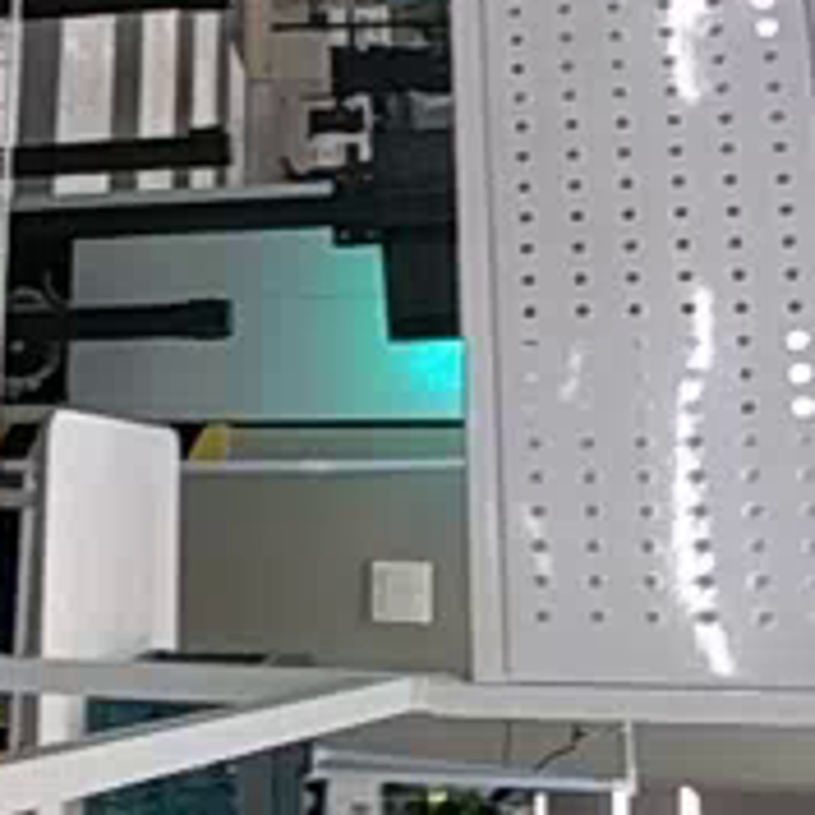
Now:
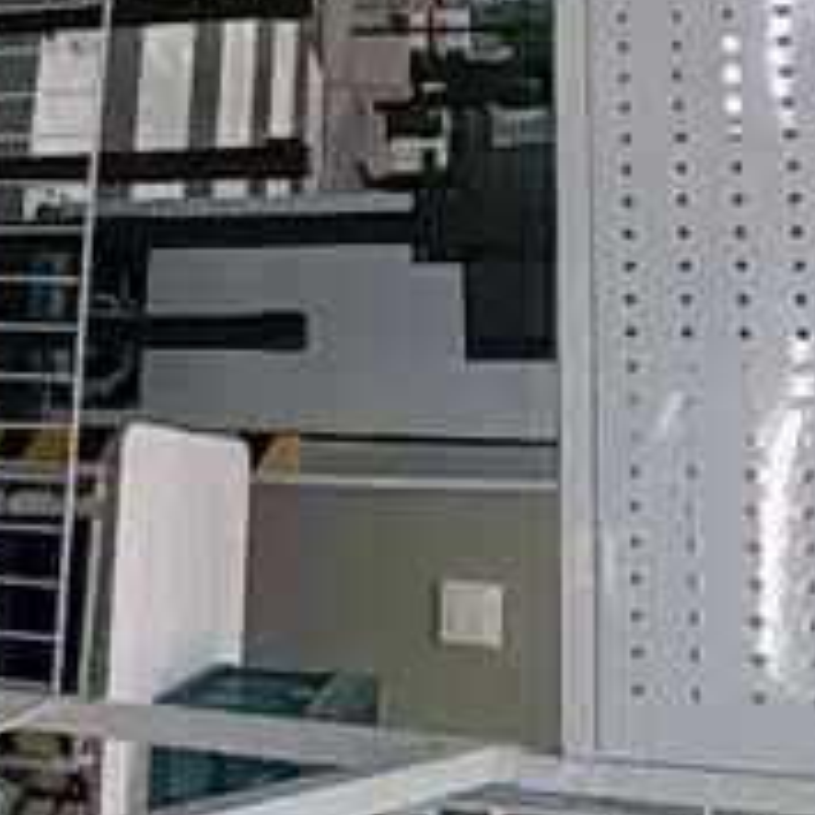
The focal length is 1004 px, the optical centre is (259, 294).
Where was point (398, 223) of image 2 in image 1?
[319, 207]
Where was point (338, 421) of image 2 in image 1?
[265, 407]
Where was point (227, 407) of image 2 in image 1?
[154, 397]
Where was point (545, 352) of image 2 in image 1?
[464, 330]
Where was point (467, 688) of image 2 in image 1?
[399, 664]
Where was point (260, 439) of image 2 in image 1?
[188, 428]
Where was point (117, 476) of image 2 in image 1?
[45, 465]
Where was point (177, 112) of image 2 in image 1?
[98, 105]
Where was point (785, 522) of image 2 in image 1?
[672, 453]
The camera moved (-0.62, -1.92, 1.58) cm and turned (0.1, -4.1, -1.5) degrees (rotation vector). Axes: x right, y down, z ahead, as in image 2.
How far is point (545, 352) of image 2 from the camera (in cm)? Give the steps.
Match in image 1: (464, 330)
Lens distortion: small
Without the rotation = (464, 330) rotated by (-0.1, 4.1, 1.5) degrees = (539, 339)
Disparity in y = 339 - 352 = -13 px
Pixels from centre = 339 - 294 = 45 px
Depth = (focal length · move down - pixels from centre · move ahead) / disparity = (1004 · (-1.92) - 45 · 1.58) / (-13) = (-1927.68 - 71.1) / (-13) = -1998.78 / (-13) = 153.8 cm
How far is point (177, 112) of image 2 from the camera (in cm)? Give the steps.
Match in image 1: (98, 105)
Lens distortion: small
Without the rotation = (98, 105) rotated by (-0.1, 4.1, 1.5) degrees = (176, 105)
Disparity in y = 105 - 112 = -7 px, too small to triangulate
Depth ≈ 394.9 cm
